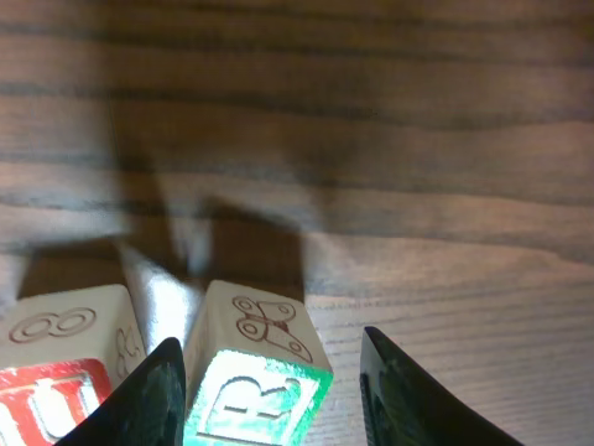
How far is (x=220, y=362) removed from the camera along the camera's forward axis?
0.085 meters

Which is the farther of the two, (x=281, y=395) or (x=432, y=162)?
(x=432, y=162)

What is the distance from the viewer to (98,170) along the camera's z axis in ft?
0.311

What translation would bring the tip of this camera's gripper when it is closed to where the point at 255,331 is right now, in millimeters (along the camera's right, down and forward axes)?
(-1, -9, 0)

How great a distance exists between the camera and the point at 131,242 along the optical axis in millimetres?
103

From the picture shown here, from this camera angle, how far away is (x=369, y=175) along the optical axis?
112mm

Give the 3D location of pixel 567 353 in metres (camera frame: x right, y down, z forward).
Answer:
(0.098, 0.048, 0.155)

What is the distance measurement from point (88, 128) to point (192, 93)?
0.085 ft

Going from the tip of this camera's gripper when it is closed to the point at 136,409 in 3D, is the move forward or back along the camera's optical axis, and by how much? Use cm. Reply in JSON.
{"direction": "back", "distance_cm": 3.2}

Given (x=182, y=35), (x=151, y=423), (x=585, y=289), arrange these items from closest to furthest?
1. (x=151, y=423)
2. (x=182, y=35)
3. (x=585, y=289)

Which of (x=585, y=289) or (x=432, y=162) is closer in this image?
(x=432, y=162)

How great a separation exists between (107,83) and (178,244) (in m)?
0.043

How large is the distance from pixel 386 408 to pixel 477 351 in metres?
0.080

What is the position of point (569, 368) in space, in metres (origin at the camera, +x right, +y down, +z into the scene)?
(0.101, 0.054, 0.158)

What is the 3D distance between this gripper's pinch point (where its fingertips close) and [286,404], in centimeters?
1.0

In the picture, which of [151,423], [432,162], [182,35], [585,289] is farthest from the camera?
[585,289]

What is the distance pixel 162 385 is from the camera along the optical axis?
0.074m

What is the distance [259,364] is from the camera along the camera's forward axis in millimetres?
87

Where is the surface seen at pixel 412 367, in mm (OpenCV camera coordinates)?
(21, 26, 75)

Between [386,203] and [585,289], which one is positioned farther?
[585,289]

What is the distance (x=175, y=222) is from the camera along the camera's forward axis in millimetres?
104

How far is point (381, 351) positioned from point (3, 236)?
9.5 centimetres

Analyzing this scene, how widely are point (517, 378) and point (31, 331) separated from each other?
0.525ft

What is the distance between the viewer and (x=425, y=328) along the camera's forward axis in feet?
0.445

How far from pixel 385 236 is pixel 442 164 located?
1.00 inches

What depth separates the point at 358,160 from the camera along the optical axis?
0.109 meters

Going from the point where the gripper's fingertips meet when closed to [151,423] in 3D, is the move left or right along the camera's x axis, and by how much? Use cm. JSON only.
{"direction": "left", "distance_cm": 1.7}
